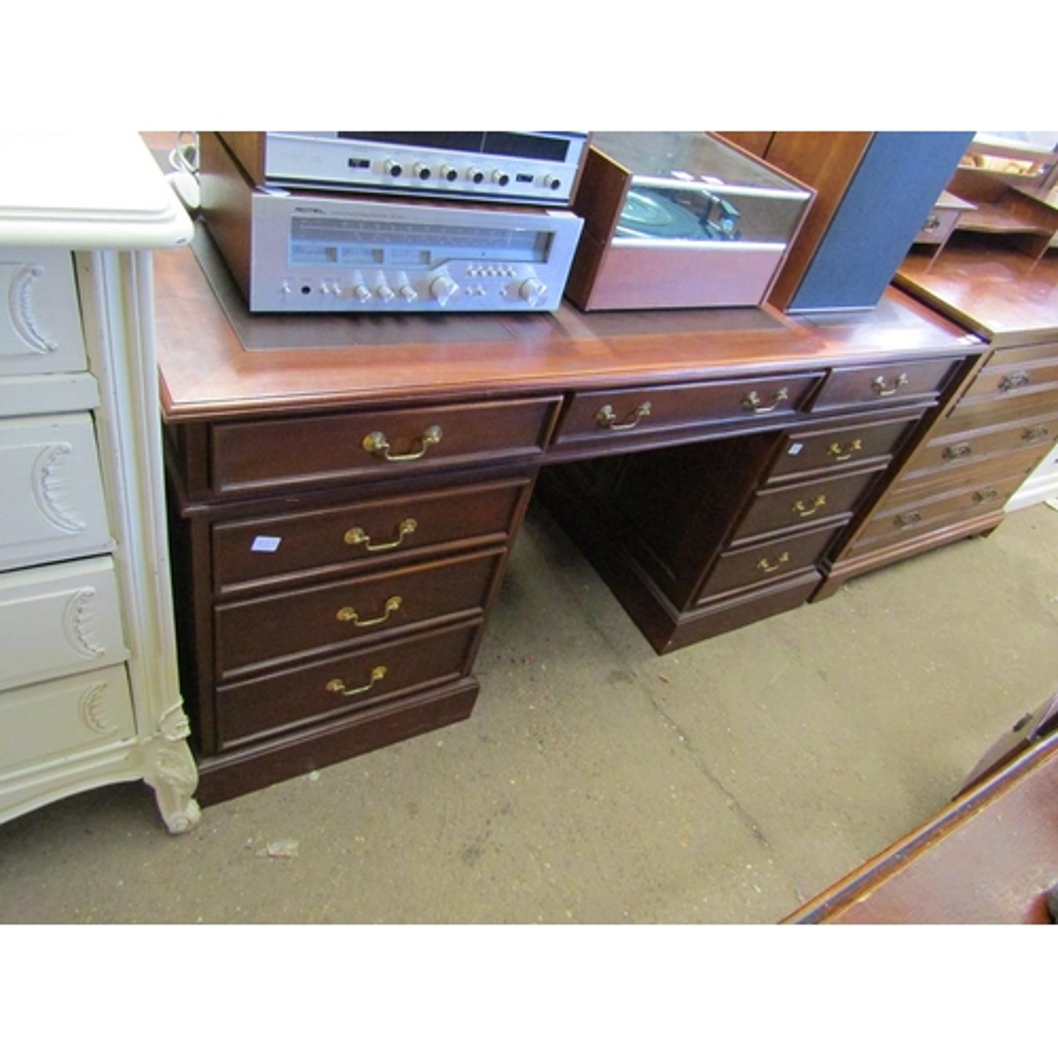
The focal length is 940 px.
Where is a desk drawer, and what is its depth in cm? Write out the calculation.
Location: (373, 445)
Edge pixels: (212, 462), (551, 424)
Size in pixels = sqrt((551 - 212)^2 + (462 - 424)^2) = 341 px
Real size: about 49.1 cm
Distance from the camera = focal length * real size / size in pixels = 940 * 49.1 / 341 = 135.3 cm
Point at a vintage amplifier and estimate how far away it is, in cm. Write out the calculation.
Location: (381, 248)
Edge pixels: (208, 227), (568, 269)
Size in pixels = sqrt((568 - 208)^2 + (269 - 227)^2) = 362 px
Real size: about 52.0 cm
Distance from the camera = focal length * real size / size in pixels = 940 * 52.0 / 362 = 135.0 cm
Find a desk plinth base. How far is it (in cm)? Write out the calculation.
Location: (333, 741)
Edge pixels: (197, 790), (477, 695)
Size in pixels = sqrt((477 - 197)^2 + (790 - 695)^2) = 296 px
Real size: about 56.9 cm
Distance from the camera = focal length * real size / size in pixels = 940 * 56.9 / 296 = 180.7 cm
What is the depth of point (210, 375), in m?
1.234
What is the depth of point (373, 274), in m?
1.359
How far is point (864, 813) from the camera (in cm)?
209.2
